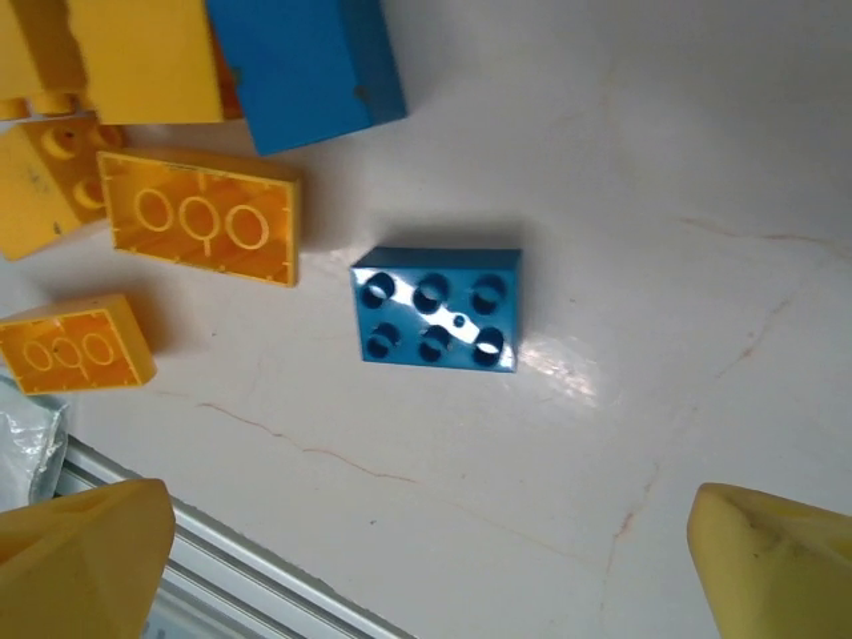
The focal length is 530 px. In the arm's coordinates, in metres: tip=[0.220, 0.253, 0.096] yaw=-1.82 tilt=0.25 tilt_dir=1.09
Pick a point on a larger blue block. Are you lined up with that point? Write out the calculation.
Larger blue block: at (300, 68)
Spot straight below the gripper: (482, 355)
Error right in the picture ≈ -0.043 m
Error up in the picture ≈ 0.074 m
Picture right, in the arm's axes = (cos(yaw), sin(yaw)) = (cos(-1.82), sin(-1.82)) = (-0.247, -0.969)
Picture up, in the arm's axes = (-sin(yaw), cos(yaw)) = (0.969, -0.247)
Move = error right * picture right + error up * picture up = -0.043 * (-0.247, -0.969) + 0.074 * (0.969, -0.247) = (0.082, 0.023) m
New position = tip + move = (0.220, 0.253) + (0.082, 0.023) = (0.302, 0.276) m
Distance to move = sqrt(0.082^2 + 0.023^2) = 0.085 m
Lined up (within 0.02 m)? 0.085 >= 0.02, so no
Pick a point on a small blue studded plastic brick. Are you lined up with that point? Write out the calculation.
Small blue studded plastic brick: at (435, 308)
Spot straight below the gripper: (482, 355)
Error right in the picture ≈ -0.015 m
Error up in the picture ≈ 0.013 m
Picture right, in the arm's axes = (cos(yaw), sin(yaw)) = (cos(-1.82), sin(-1.82)) = (-0.247, -0.969)
Picture up, in the arm's axes = (-sin(yaw), cos(yaw)) = (0.969, -0.247)
Move = error right * picture right + error up * picture up = -0.015 * (-0.247, -0.969) + 0.013 * (0.969, -0.247) = (0.016, 0.011) m
New position = tip + move = (0.220, 0.253) + (0.016, 0.011) = (0.236, 0.264) m
Distance to move = sqrt(0.016^2 + 0.011^2) = 0.019 m
Lined up (within 0.02 m)? 0.019 < 0.02, so yes
